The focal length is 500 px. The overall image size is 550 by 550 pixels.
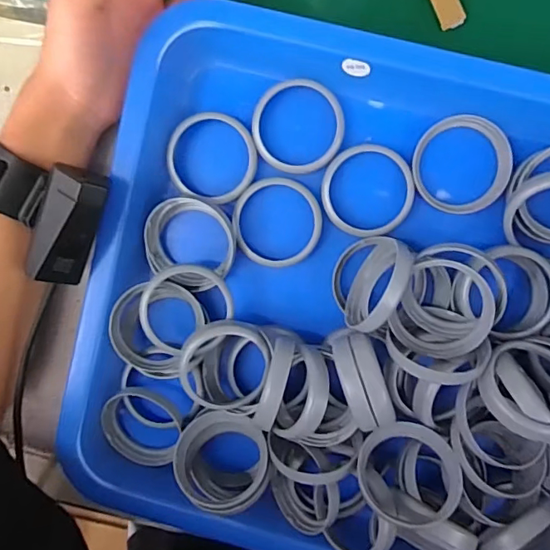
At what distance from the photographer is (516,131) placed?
0.315 metres

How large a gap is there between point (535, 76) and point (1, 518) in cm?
45.0

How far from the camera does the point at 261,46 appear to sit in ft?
1.051

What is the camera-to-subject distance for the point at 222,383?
34.2 centimetres

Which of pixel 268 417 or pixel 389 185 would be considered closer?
pixel 268 417

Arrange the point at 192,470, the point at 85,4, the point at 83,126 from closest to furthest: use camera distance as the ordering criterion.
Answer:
the point at 85,4
the point at 83,126
the point at 192,470

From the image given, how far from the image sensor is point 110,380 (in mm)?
336

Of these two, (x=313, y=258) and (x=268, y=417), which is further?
(x=313, y=258)

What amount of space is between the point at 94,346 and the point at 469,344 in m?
0.231

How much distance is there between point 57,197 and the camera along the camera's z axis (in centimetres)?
27.8

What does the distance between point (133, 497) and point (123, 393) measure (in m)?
0.070

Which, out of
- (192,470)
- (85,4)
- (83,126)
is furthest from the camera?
(192,470)

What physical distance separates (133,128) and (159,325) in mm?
133

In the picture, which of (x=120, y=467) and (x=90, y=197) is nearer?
(x=90, y=197)

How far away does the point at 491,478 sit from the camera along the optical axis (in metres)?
0.324

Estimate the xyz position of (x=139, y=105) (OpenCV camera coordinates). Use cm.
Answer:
(-8.1, -10.1, 29.9)

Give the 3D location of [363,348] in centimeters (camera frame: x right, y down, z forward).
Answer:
(5.2, 4.3, 29.2)

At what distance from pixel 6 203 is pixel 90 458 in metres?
0.170

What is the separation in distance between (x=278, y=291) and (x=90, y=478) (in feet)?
0.572

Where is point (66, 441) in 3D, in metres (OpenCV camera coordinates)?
(-0.136, 0.108, 0.323)

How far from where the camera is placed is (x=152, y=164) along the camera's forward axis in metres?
0.319

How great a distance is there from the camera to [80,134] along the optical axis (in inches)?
11.97

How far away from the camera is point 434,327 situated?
30.9 cm
